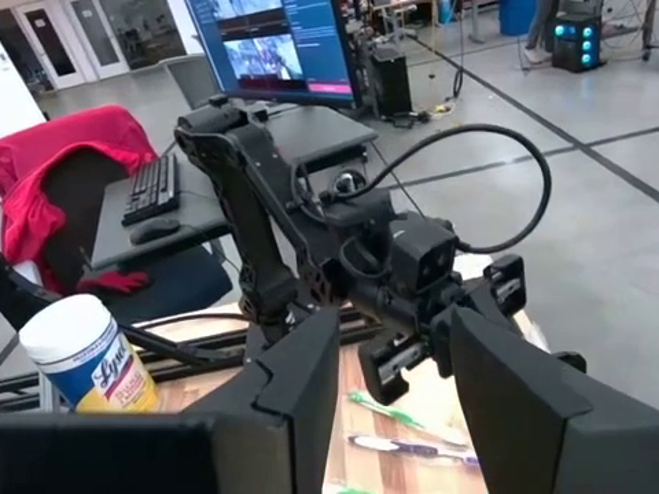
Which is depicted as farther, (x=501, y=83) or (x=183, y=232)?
(x=501, y=83)

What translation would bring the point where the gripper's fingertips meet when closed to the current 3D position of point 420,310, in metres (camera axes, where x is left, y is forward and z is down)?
(-0.060, 0.260, 0.034)

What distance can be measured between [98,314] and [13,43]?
6123 mm

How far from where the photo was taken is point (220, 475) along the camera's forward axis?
0.04m

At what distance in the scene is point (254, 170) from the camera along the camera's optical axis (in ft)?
1.64

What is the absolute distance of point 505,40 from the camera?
566.9 cm

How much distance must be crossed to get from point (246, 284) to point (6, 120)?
4019 mm

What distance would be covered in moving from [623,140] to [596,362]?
2.07 m

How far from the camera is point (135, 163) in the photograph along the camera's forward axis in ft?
5.33

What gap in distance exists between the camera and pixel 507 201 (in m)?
2.65

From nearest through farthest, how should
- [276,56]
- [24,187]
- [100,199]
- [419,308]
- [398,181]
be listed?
1. [419,308]
2. [276,56]
3. [24,187]
4. [100,199]
5. [398,181]

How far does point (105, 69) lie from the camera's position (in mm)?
5478

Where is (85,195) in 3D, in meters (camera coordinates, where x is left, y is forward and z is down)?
(0.855, 1.607, -0.181)

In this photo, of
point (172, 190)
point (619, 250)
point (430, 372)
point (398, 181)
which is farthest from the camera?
point (398, 181)

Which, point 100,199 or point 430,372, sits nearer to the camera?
point 430,372

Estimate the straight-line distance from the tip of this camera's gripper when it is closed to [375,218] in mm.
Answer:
299

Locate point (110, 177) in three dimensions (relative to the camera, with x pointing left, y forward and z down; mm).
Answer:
(780, 1629, -248)

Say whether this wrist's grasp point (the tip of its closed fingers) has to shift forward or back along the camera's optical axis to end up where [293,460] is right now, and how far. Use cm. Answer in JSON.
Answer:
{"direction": "back", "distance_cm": 4.5}

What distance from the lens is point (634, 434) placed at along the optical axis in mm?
45

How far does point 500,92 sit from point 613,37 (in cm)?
150.3

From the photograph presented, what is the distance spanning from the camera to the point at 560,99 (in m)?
3.77

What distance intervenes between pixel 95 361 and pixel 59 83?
19.826 ft

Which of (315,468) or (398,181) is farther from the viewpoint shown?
(398,181)

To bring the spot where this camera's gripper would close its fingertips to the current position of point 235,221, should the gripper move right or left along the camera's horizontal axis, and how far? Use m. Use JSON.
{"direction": "left", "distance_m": 0.147}

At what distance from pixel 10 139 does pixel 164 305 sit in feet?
2.39

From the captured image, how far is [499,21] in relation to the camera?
5937mm

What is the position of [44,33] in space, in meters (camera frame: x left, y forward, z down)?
(3.253, 5.240, -2.445)
